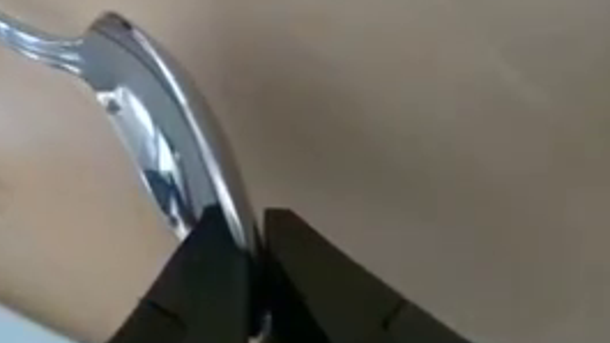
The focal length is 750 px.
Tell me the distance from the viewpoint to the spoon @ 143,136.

12.7 centimeters

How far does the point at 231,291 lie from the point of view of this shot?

7.8 centimeters

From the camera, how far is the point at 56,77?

16.0 centimeters

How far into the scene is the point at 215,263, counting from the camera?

8.5 centimeters

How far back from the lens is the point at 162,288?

7.7 centimeters

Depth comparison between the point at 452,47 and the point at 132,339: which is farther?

the point at 452,47

